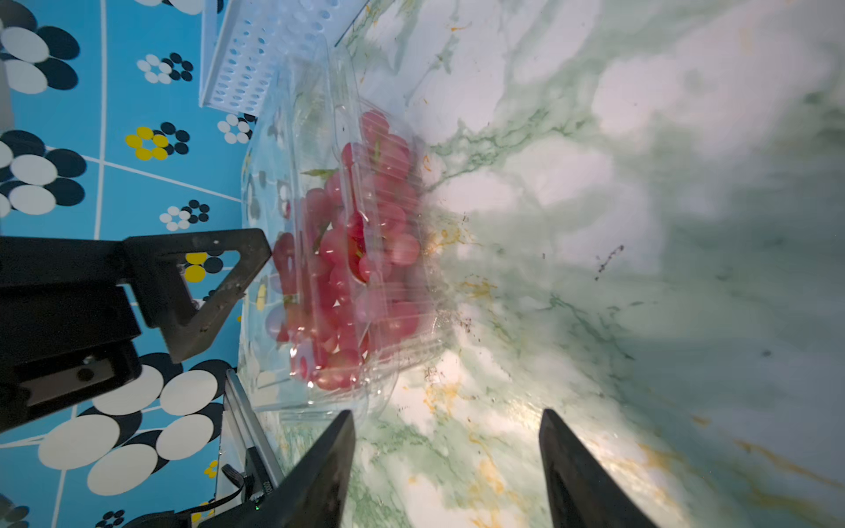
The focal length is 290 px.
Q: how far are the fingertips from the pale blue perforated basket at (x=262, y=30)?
0.321 metres
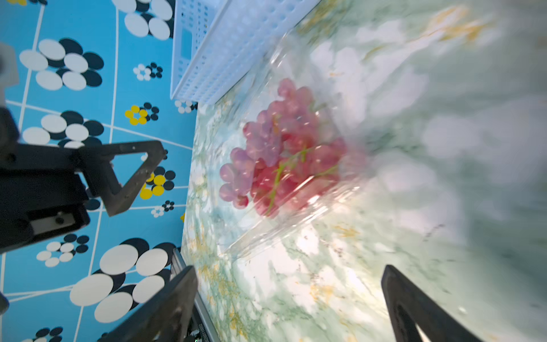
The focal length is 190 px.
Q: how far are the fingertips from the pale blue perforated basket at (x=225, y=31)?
0.259 metres
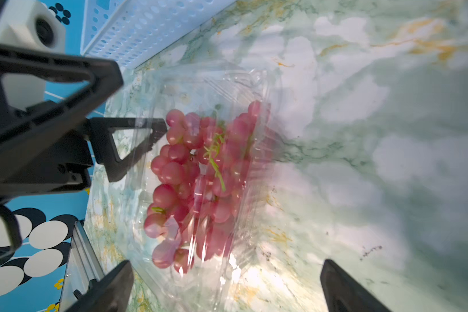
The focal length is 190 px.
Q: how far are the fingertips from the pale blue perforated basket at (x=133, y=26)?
0.289 metres
